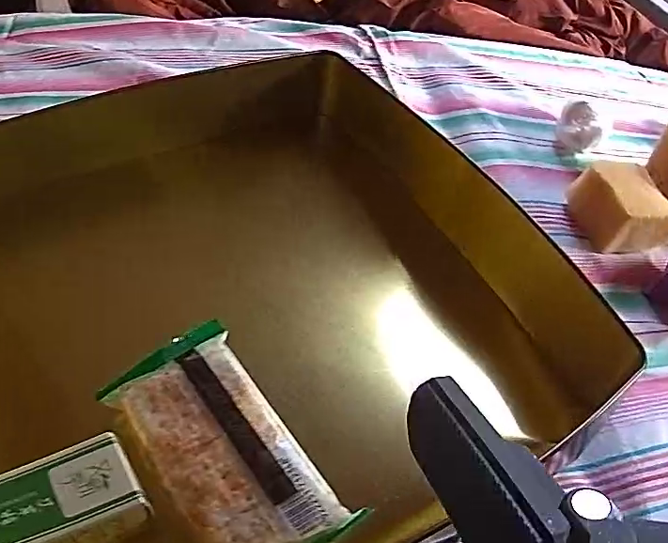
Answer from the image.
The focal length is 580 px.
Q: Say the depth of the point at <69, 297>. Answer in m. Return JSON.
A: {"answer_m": 0.268}
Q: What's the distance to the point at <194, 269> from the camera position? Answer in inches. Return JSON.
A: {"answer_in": 11.6}
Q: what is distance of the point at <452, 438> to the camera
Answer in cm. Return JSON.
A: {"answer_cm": 10.1}
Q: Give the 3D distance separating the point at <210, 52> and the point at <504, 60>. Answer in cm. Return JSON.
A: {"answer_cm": 28.7}
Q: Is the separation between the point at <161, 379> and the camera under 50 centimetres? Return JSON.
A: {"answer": true}
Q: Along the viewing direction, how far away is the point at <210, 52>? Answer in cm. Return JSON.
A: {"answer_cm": 45.4}
